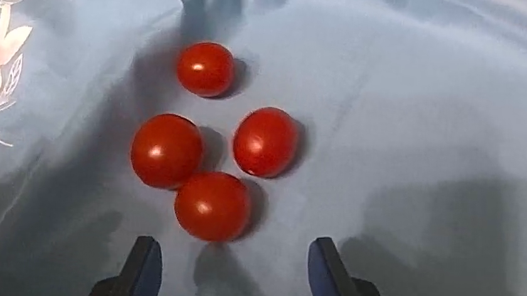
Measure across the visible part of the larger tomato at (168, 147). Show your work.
Real span ≈ 3.2 cm
Edges: (135, 174), (197, 126)
Apparent span = √((197 − 135)² + (174 − 126)²) = 78 px
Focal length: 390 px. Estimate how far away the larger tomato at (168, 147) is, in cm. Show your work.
Distance = focal length × real span ÷ apparent span = 390 × 3.2 ÷ 78 = 16.0 cm
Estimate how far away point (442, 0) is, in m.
0.18
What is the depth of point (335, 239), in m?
0.14
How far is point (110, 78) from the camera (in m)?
0.17
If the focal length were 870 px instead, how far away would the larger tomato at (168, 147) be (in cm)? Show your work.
Distance = focal length × real span ÷ apparent span = 870 × 3.2 ÷ 78 = 35.7 cm
